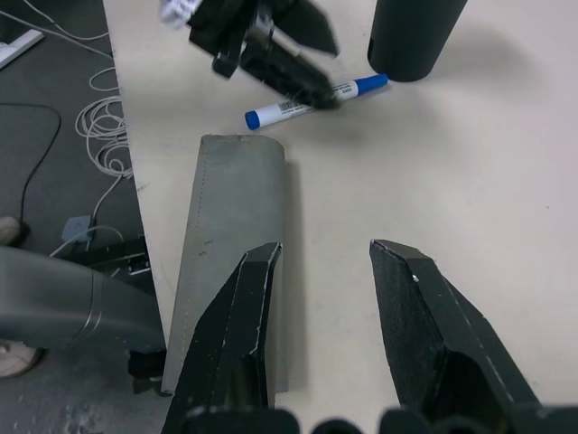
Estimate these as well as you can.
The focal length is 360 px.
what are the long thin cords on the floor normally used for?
they're normally used to carry power or data between devices.
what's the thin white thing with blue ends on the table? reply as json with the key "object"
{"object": "marker"}
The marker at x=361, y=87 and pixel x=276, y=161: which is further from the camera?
The marker at x=361, y=87.
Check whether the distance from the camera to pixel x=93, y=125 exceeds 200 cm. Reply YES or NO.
NO.
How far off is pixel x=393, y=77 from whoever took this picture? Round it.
Approx. 28 cm.
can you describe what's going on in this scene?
a gripper's dark jaws are open over a pale tabletop, with a long flat grey object lying near the left edge. further up, another dark gripper-like device is at a white and blue pen-shaped item, next to a dark cylindrical container. off the side of the table there's a grey floor with loose cables and part of a grey tube-shaped piece.
